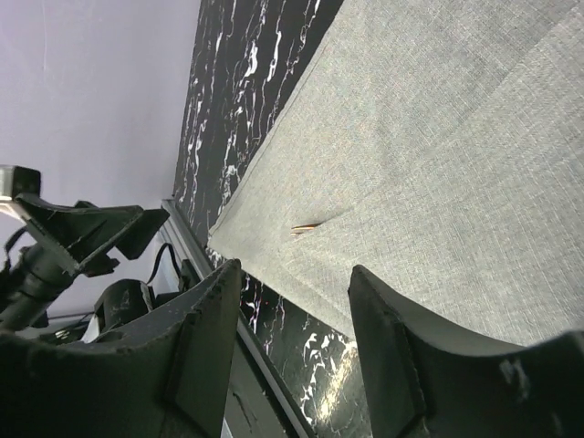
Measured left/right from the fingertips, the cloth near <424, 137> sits 8.6 cm to the right.
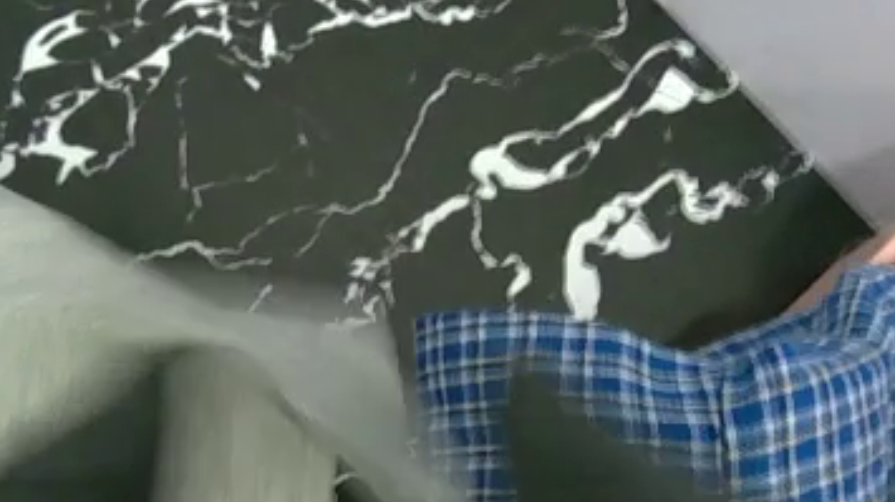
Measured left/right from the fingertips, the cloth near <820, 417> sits 7.8 cm to the right.
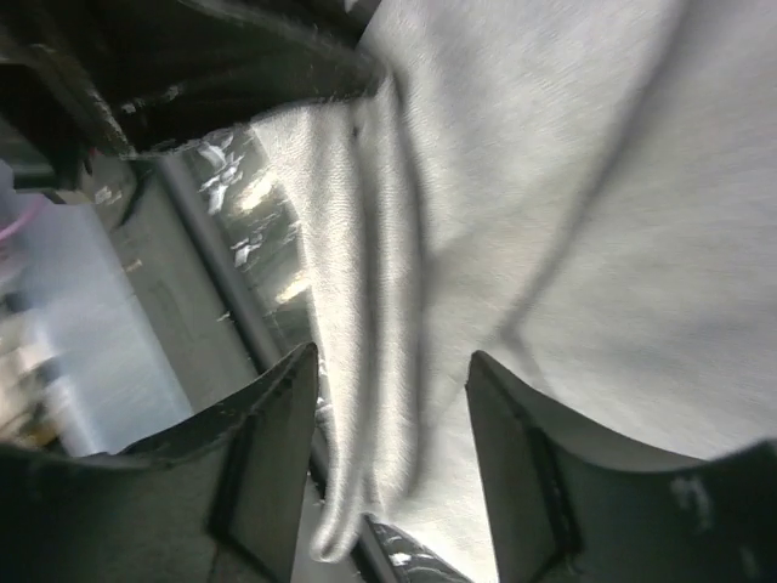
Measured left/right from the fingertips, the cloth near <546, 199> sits 5.1 cm to the right.
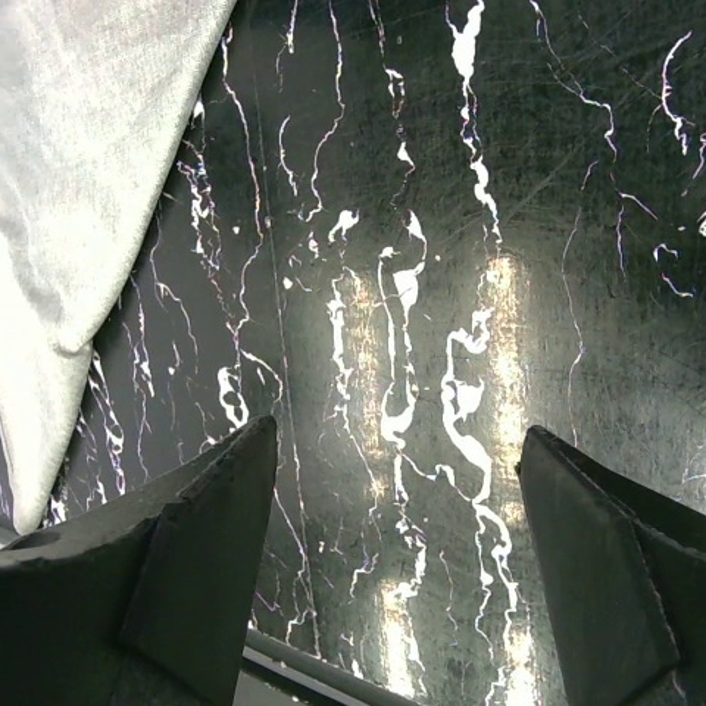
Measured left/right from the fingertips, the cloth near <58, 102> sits 24.1 cm to the left.
